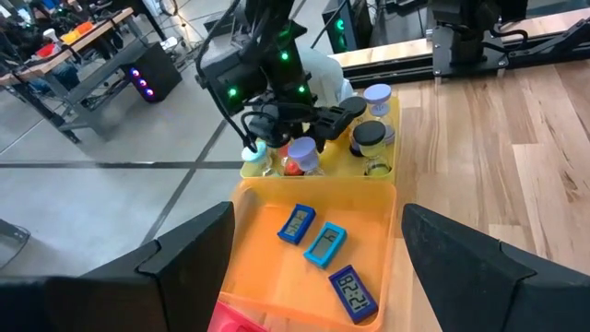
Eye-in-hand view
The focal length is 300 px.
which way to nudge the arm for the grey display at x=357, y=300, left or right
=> right
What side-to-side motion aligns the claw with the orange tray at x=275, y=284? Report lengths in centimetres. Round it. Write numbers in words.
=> left by four centimetres
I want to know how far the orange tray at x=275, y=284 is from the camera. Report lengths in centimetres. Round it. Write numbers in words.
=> forty-two centimetres
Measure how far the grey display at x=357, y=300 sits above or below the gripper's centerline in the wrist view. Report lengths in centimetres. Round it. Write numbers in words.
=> down by twenty-two centimetres
